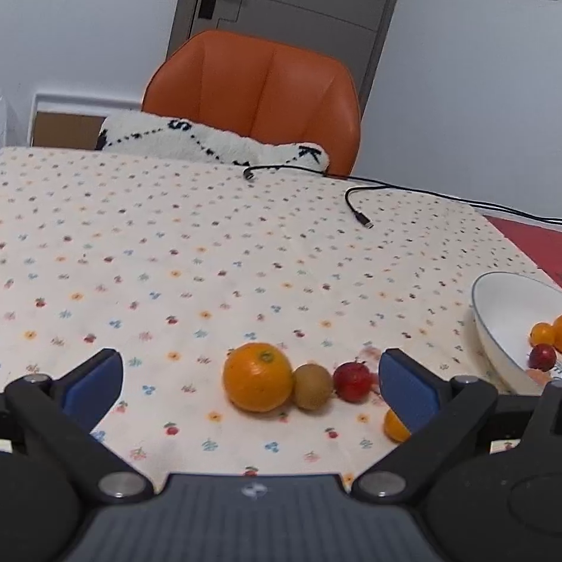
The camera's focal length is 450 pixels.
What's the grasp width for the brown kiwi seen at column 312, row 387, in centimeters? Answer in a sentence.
The width across the brown kiwi seen at column 312, row 387 works out to 2.3 centimeters.
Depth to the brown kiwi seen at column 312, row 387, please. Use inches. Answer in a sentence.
The estimated depth of the brown kiwi seen at column 312, row 387 from the camera is 9.3 inches.
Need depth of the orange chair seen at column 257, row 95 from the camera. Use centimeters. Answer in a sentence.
Relative to the camera, the orange chair seen at column 257, row 95 sits at a depth of 97.3 centimeters.
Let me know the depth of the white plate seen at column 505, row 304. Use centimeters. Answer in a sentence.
The depth of the white plate seen at column 505, row 304 is 37.5 centimeters.
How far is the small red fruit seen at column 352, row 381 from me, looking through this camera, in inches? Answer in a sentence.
The depth of the small red fruit seen at column 352, row 381 is 10.0 inches.
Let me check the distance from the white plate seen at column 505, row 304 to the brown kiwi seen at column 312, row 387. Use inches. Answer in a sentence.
As the crow flies, the white plate seen at column 505, row 304 to the brown kiwi seen at column 312, row 387 is 9.9 inches.
